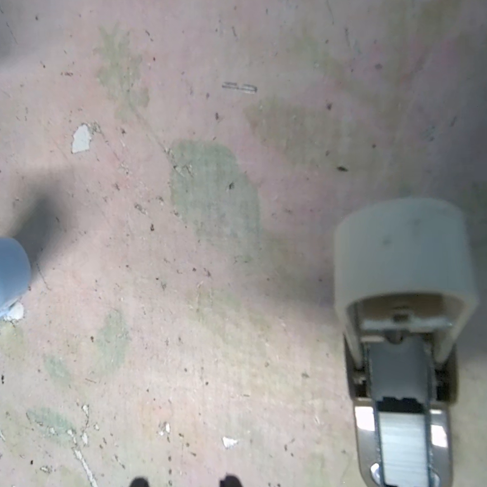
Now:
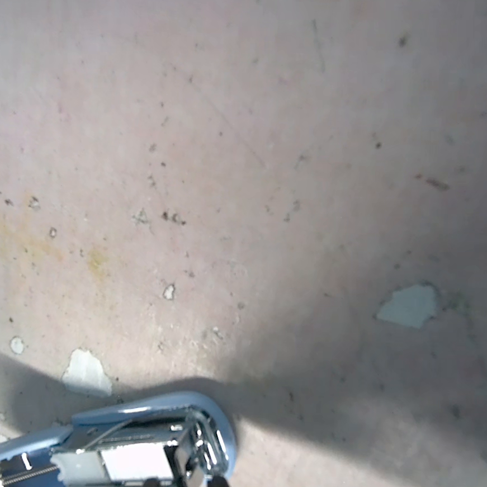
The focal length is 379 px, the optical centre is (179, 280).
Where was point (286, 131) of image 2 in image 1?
[12, 76]
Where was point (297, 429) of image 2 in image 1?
[66, 239]
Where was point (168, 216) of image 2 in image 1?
out of view
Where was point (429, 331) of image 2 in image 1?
[92, 148]
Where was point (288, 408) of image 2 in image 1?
[58, 227]
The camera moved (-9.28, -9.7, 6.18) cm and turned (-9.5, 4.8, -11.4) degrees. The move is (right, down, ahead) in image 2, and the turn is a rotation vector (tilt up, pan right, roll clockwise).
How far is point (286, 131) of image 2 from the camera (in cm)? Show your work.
Match in image 1: (12, 76)
Lens distortion: small, but non-square pixels can throw off triangulation
Estimated depth ≈ 8.7 cm
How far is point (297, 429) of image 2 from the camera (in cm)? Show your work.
Match in image 1: (66, 239)
Lens distortion: small, but non-square pixels can throw off triangulation
Estimated depth ≈ 10.5 cm
